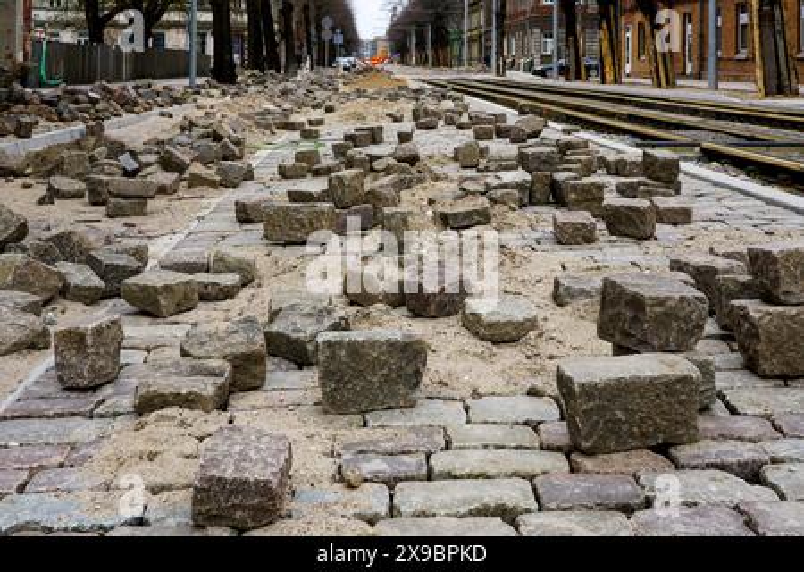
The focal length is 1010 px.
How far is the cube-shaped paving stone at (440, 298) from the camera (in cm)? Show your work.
Edge pixels: (405, 303), (466, 296)
Actual size ≈ 33.0 cm
Apparent size = √((466 − 405)² + (303 − 296)²) = 61 px
Depth = focal length × actual size / apparent size = 1010 × 33.0 / 61 = 546.4 cm
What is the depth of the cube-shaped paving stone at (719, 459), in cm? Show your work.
Edge pixels: (671, 447), (766, 464)
Actual size ≈ 33.6 cm
Apparent size = √((766 − 671)² + (464 − 447)²) = 97 px
Depth = focal length × actual size / apparent size = 1010 × 33.6 / 97 = 349.9 cm
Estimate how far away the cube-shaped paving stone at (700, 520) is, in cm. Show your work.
Edge pixels: (631, 521), (745, 521)
Actual size ≈ 33.9 cm
Apparent size = 745 − 631 = 114 px
Depth = focal length × actual size / apparent size = 1010 × 33.9 / 114 = 300.3 cm
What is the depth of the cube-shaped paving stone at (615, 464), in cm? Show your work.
Edge pixels: (570, 465), (670, 461)
Actual size ≈ 34.5 cm
Apparent size = √((670 − 570)² + (465 − 461)²) = 100 px
Depth = focal length × actual size / apparent size = 1010 × 34.5 / 100 = 348.4 cm
